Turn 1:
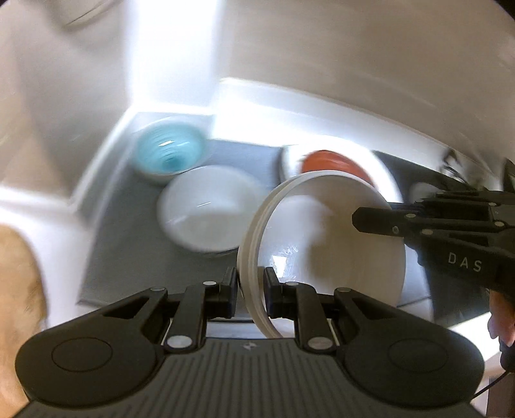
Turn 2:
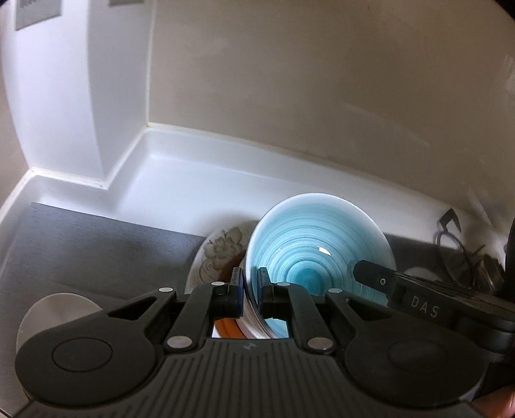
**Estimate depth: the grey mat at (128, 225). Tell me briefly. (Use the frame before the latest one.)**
Roughly 29.2 centimeters from the viewpoint.

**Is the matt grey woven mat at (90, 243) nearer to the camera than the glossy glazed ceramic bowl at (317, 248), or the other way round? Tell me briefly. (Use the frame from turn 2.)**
Closer: the glossy glazed ceramic bowl

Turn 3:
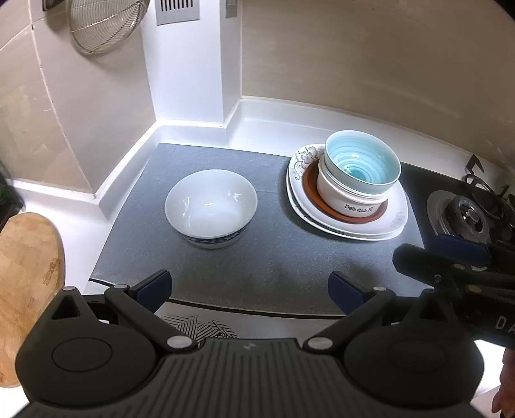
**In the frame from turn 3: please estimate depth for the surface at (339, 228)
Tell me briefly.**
Looks like 32.4 centimeters.

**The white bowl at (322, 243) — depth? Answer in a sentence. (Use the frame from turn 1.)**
The white bowl at (322, 243) sits about 16.7 centimeters away.

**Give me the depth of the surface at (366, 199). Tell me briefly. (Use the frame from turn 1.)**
Estimated at 15.5 centimeters.

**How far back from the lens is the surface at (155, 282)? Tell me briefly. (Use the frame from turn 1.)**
Around 26.0 centimeters.

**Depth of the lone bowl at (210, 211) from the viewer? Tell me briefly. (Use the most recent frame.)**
Close to 34.4 centimeters.

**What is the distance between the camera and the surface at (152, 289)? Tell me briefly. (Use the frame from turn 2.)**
Roughly 24.3 centimeters.

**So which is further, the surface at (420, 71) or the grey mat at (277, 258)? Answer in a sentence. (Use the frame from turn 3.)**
The surface at (420, 71) is deeper.

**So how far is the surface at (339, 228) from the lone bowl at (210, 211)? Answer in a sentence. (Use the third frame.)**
I'd say 18.5 centimeters.

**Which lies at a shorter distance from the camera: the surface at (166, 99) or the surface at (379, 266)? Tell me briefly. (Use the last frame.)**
The surface at (379, 266), I think.

